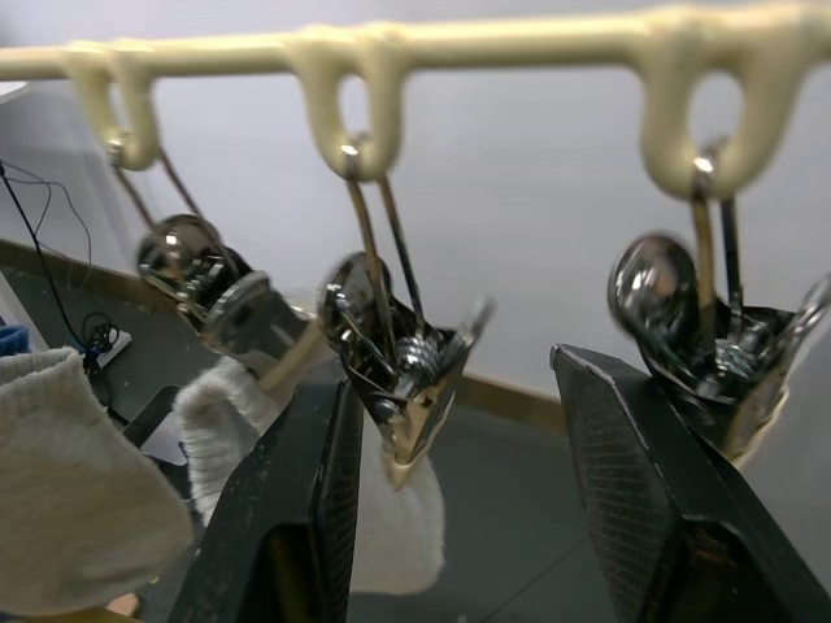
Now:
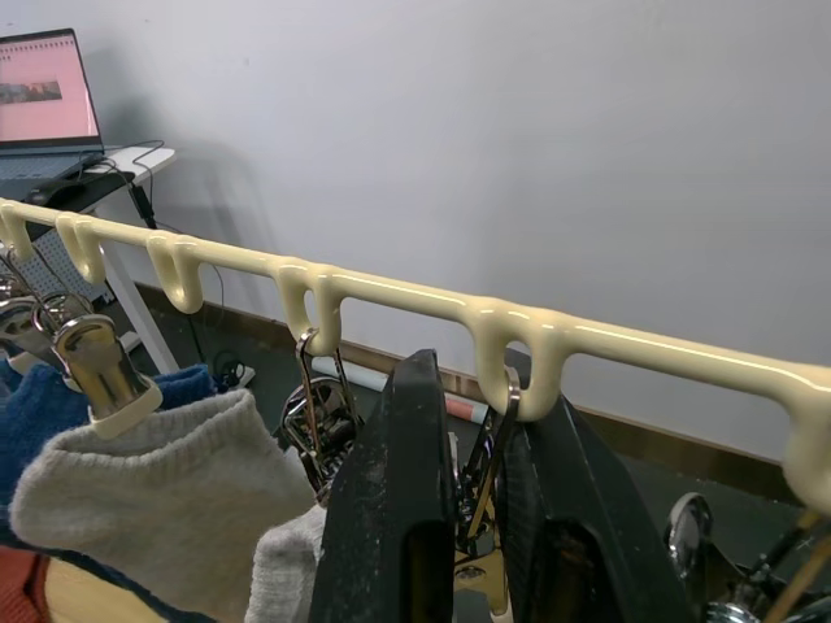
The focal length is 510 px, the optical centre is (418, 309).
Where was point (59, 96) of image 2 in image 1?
out of view
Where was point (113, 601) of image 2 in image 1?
out of view
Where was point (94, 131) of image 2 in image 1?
out of view
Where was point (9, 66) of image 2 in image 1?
out of view
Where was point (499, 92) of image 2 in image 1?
hidden
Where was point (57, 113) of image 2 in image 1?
out of view
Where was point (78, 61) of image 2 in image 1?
out of view
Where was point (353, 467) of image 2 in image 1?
on the gripper
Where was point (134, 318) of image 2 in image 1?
out of view
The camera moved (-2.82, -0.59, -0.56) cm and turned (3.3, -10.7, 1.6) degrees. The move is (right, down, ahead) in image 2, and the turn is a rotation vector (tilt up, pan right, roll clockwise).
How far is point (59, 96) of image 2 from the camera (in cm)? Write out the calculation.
In image 1: out of view, so can't triangulate
Depth by eye ≈ 103.7 cm
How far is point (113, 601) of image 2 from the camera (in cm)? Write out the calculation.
In image 1: out of view, so can't triangulate
Depth by eye ≈ 32.8 cm
